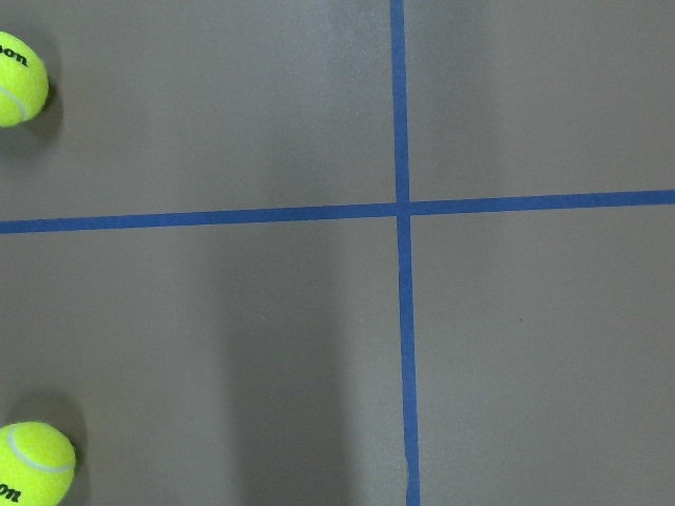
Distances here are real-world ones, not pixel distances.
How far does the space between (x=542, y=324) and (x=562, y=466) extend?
0.10 m

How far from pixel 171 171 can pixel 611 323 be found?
0.34 metres

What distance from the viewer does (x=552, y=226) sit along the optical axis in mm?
350

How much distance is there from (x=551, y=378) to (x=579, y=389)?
0.069ft

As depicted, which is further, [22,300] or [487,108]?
[22,300]

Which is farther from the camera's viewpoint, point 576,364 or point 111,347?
point 111,347

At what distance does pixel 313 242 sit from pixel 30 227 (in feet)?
0.75

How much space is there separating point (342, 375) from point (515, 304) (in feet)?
0.45

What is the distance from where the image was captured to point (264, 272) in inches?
14.55

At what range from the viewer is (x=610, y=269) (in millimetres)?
347

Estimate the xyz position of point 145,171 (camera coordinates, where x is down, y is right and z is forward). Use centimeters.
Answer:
(-6.2, -15.0, 37.9)

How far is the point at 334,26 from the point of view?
0.37 meters

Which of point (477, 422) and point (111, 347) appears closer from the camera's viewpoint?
point (477, 422)

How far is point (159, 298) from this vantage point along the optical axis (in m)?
0.38

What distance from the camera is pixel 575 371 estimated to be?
0.35 meters

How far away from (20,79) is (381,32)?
0.862 feet

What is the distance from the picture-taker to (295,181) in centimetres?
36.8

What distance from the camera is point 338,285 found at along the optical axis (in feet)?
1.20

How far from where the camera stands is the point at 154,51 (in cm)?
38.0

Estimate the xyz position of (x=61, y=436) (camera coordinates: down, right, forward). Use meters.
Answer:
(0.139, -0.206, 0.361)

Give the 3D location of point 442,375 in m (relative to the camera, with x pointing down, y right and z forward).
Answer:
(0.091, 0.077, 0.357)
